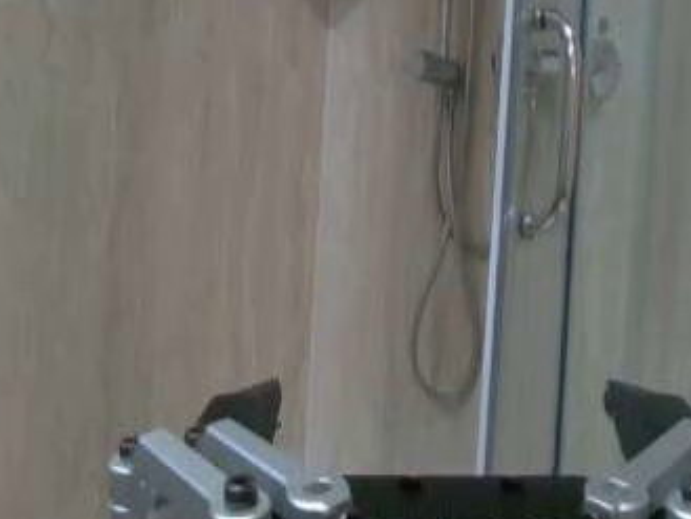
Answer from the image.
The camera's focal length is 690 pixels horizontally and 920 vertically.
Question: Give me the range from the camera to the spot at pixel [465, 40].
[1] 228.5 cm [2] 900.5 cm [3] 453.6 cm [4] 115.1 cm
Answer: 4

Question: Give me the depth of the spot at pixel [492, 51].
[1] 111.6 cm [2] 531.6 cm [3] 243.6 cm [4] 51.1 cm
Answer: 1

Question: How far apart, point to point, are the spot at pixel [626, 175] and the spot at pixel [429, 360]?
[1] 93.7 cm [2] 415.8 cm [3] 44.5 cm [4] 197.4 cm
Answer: 3

